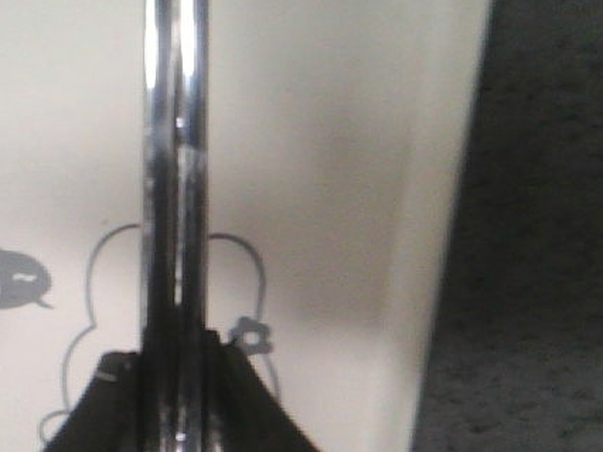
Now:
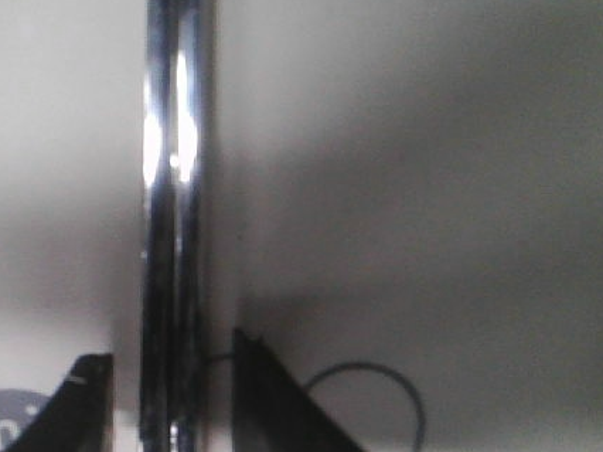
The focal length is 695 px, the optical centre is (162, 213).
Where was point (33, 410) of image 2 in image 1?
out of view
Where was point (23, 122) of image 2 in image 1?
[6, 52]
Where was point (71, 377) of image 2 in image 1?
on the gripper
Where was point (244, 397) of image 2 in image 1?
on the gripper
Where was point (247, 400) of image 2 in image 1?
on the gripper
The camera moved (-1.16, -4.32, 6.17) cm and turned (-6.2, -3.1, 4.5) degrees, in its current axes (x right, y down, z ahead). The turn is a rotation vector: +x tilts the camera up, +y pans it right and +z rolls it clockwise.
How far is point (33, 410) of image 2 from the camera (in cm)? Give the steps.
In image 1: out of view, so can't triangulate
Depth ≈ 13.7 cm
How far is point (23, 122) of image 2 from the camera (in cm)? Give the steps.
In image 1: (6, 52)
Lens distortion: small
Corrected for the turn = (6, 52) rotated by (6.2, 3.1, -4.5) degrees = (26, -16)
Parallax in y = -16 - 122 = -138 px
Pixels from centre = -16 - 213 = -229 px
Depth = (focal length · move down - pixels from centre · move ahead) / parallax = (695 · (-4.32) - (-229) · 6.17) / (-138) = (-3002.4 - (-1412.93)) / (-138) = -1589.47 / (-138) = 11.5 cm
